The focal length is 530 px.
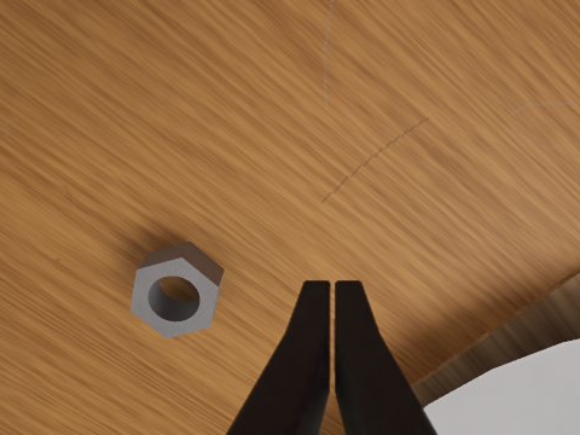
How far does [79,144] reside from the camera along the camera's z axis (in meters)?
0.17

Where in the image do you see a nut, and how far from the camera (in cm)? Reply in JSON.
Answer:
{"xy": [167, 307], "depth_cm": 18.1}

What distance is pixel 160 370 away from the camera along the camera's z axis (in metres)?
0.20

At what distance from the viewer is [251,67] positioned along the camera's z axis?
0.16 m

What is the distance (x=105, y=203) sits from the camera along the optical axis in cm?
17.6

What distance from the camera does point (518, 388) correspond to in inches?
6.81

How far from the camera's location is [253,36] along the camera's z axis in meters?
0.16

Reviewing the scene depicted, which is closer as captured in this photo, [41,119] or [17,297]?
[41,119]

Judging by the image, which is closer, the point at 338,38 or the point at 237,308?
the point at 338,38

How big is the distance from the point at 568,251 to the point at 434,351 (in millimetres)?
58

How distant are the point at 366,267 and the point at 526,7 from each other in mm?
94

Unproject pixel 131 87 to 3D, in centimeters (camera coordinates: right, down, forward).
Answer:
(-4.8, -3.9, 16.4)

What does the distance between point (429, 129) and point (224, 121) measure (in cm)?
6.4

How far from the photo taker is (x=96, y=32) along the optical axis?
15.9 cm

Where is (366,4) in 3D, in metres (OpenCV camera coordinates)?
(0.022, -0.062, 0.154)

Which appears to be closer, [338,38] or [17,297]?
[338,38]

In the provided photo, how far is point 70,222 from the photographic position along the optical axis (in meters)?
0.18

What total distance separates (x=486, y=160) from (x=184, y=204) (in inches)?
3.87
